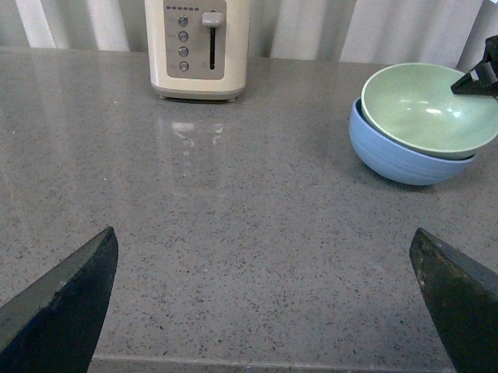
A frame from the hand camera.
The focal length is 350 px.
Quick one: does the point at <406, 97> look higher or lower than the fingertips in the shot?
higher
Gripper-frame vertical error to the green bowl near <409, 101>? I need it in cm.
7.2 down
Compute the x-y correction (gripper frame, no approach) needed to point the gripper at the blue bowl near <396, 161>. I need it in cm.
15.4 right, 9.6 down
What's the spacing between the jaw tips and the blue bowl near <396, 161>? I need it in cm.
28.4
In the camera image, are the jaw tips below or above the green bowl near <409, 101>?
below
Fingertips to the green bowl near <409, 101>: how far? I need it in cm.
39.1
